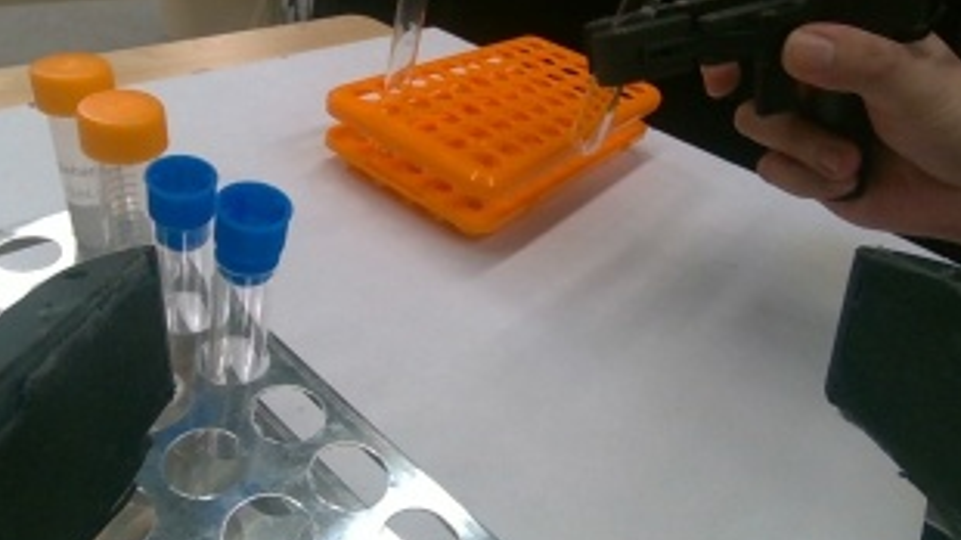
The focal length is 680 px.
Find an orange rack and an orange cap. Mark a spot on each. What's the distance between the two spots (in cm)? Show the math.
Orange rack: at (457, 141), depth: about 37.7 cm
Orange cap: at (69, 76), depth: about 17.7 cm
Gap across the image: about 11.3 cm
Depth gap = 37.7 - 17.7 = 20.0 cm
Total distance = sqrt(gap across the image^2 + depth gap^2) = sqrt(11.3^2 + 20.0^2) = 23.0 cm
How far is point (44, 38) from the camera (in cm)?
152.4
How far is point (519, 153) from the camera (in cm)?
38.0
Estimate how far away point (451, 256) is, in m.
0.367
